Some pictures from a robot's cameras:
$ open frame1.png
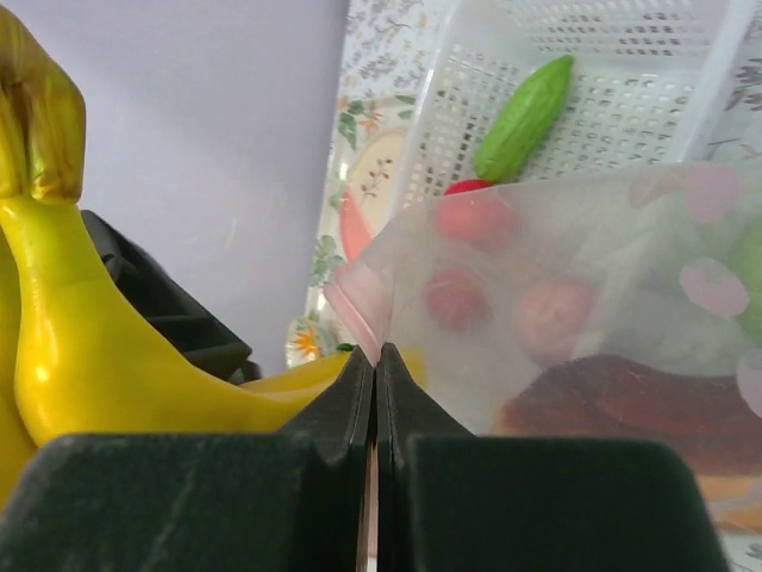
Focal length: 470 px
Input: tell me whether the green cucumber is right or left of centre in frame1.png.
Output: right
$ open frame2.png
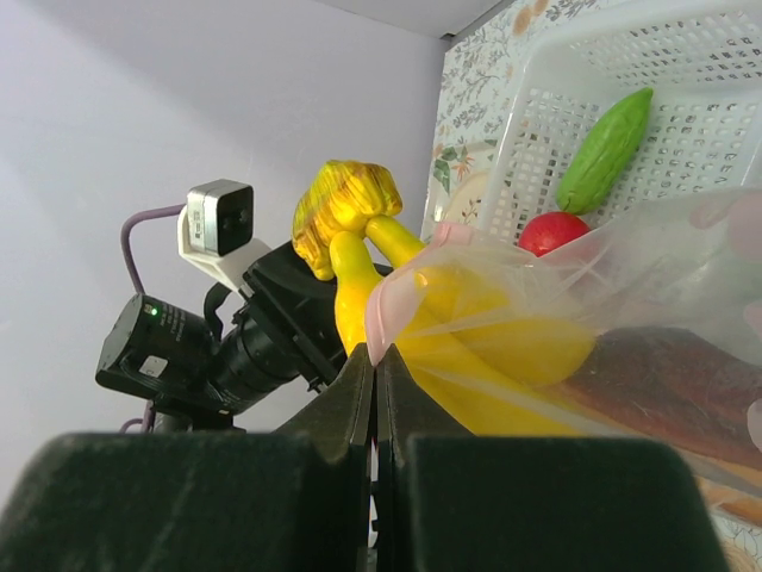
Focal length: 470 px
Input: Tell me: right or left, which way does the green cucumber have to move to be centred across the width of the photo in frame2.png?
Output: left
